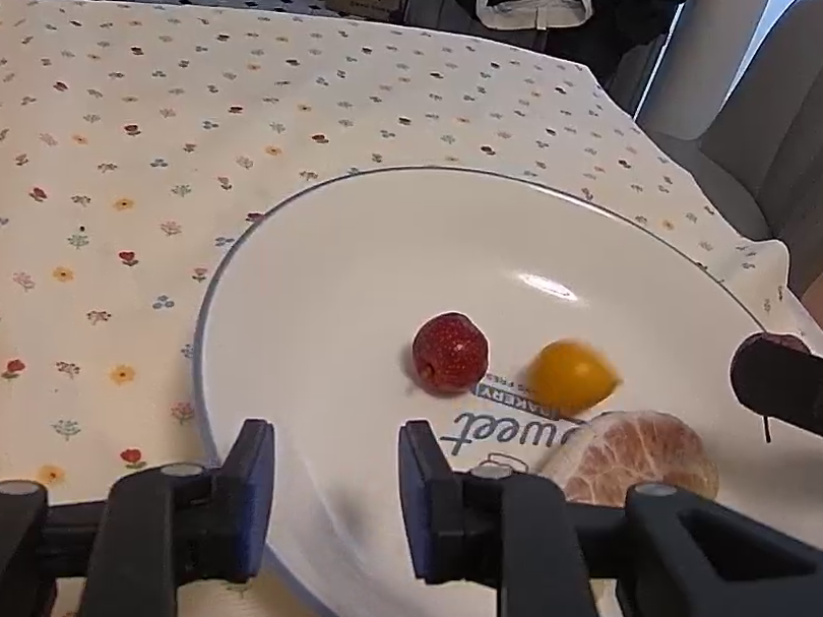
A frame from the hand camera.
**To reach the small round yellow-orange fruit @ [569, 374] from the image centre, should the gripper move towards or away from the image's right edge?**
Towards.

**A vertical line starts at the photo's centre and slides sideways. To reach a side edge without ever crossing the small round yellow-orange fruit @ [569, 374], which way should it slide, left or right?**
Left.

